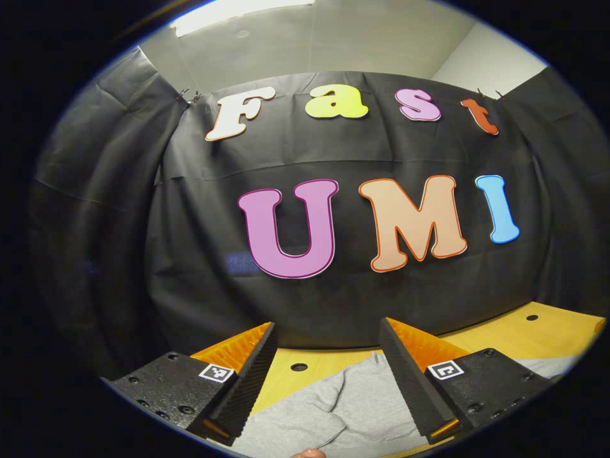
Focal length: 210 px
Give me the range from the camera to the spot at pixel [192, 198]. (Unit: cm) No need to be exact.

The distance from the camera to the spot at pixel [192, 198] is 66 cm.

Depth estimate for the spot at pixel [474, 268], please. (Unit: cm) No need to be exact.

Looking through the camera, the spot at pixel [474, 268] is about 48 cm away.

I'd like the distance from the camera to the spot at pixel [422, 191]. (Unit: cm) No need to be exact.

The spot at pixel [422, 191] appears at a camera distance of 56 cm.

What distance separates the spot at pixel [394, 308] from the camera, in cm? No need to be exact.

The z-distance from the camera to the spot at pixel [394, 308] is 55 cm.

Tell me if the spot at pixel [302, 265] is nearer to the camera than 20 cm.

No.

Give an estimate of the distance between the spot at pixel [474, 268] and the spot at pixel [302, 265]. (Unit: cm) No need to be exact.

Between the spot at pixel [474, 268] and the spot at pixel [302, 265], the distance is 57 cm.

